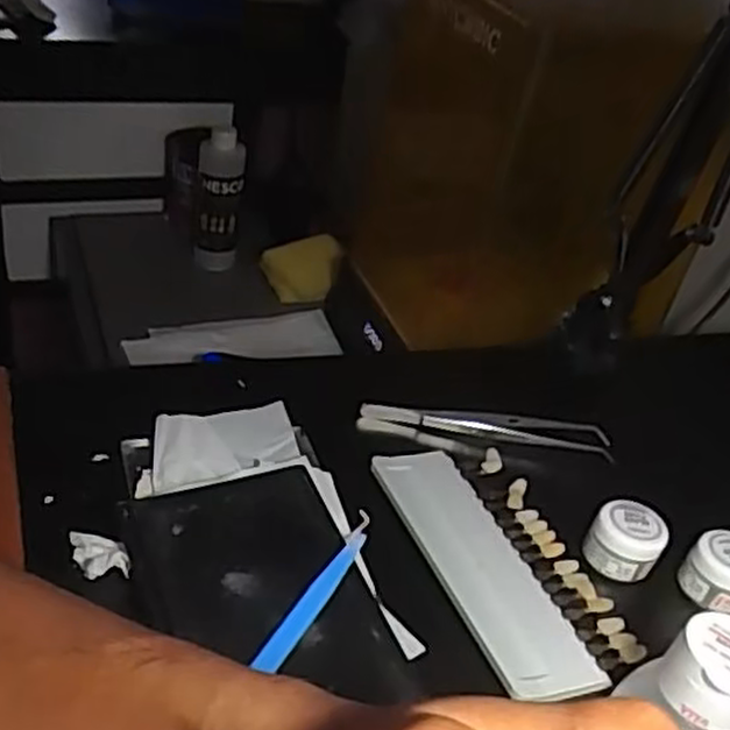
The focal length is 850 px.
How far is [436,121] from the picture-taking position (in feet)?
3.54

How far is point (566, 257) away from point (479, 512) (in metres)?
0.36

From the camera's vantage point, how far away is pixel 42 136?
1.07m

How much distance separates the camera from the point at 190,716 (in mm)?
211

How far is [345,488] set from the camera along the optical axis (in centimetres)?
43.1

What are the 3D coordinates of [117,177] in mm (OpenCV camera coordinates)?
(-333, -251, 1134)

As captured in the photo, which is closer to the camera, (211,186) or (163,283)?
(211,186)

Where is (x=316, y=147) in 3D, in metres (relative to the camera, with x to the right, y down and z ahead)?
(-0.070, -0.295, 1.193)

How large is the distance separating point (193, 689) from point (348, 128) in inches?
39.58

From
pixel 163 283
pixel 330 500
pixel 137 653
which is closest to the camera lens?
pixel 137 653

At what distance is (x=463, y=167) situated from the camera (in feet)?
3.62

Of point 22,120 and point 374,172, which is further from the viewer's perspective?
point 374,172

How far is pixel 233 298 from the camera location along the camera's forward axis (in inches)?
41.41

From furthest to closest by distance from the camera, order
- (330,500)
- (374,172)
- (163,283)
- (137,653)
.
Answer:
(374,172) → (163,283) → (330,500) → (137,653)

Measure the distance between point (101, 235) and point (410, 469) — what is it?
29.91 inches

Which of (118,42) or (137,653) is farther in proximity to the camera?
(118,42)

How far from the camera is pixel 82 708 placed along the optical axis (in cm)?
22.5

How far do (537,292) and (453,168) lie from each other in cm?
40.3

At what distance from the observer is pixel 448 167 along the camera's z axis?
45.57 inches

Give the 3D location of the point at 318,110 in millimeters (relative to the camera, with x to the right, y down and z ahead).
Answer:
(-63, -324, 1122)

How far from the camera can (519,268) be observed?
77.2 centimetres

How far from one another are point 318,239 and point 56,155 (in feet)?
1.24

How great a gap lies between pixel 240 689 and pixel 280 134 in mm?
1052
